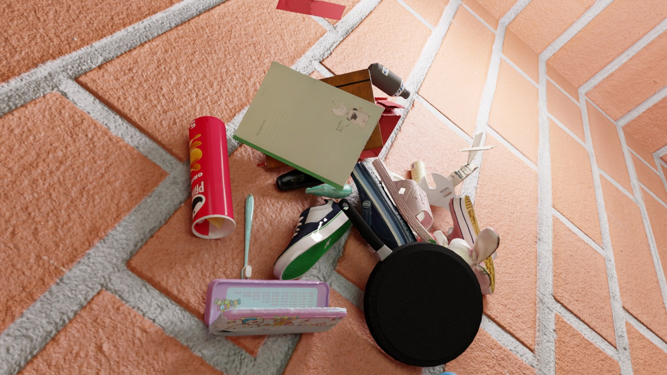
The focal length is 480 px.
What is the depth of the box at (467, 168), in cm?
121.7
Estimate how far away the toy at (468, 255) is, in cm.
102.5
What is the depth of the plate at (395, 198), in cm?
111.3
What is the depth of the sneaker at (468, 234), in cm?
110.8
